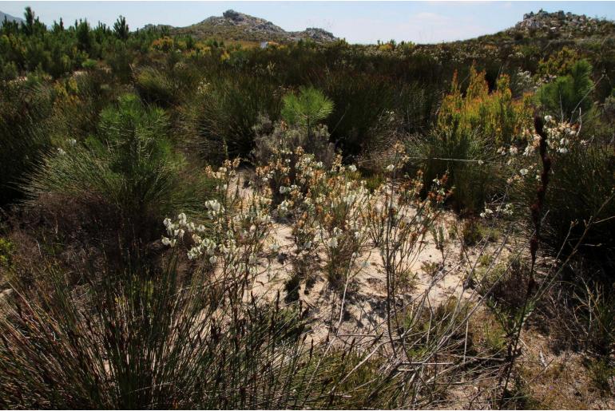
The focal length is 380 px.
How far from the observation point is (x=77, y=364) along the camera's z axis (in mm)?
1715

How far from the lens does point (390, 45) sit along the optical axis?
60.2ft

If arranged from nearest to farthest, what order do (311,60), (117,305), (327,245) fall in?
(117,305) → (327,245) → (311,60)

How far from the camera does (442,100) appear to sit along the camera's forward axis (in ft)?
26.2

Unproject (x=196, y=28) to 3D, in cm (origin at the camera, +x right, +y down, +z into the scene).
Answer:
(-1761, -2802, 5941)

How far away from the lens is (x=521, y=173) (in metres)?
3.60

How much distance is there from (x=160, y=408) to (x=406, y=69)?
10.3 metres

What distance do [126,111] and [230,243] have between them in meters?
1.62

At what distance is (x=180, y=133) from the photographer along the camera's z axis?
6344 millimetres

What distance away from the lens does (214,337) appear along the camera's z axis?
5.25 ft

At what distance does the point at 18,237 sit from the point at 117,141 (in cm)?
133

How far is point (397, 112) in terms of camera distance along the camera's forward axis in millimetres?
7254

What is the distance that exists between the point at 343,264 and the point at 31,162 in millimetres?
3903

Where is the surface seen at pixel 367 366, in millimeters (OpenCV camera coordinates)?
(385, 1044, 2432)

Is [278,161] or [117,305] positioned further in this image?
[278,161]

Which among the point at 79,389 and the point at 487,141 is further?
the point at 487,141

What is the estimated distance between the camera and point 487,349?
253cm

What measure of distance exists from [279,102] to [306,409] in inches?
224

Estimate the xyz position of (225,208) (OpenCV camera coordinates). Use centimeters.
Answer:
(-68, 3, 314)

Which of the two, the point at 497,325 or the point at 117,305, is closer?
the point at 117,305

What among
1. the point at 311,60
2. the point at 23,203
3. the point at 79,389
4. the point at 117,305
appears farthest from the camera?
the point at 311,60

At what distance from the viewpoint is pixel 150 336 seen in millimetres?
1793

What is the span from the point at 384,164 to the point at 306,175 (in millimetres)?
1770
